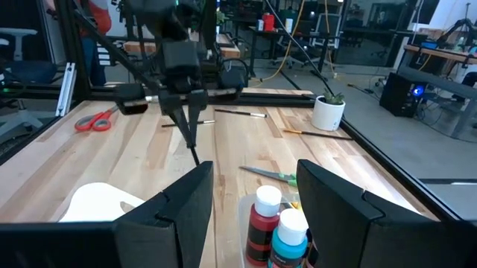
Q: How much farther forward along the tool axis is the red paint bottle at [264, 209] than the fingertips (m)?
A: 0.11
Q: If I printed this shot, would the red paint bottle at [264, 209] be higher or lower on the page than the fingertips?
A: lower
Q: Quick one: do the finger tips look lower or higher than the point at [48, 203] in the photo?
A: higher
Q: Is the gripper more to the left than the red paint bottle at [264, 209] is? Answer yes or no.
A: yes
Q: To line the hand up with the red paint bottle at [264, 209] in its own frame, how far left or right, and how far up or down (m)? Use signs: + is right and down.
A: [0.02, 0.10]
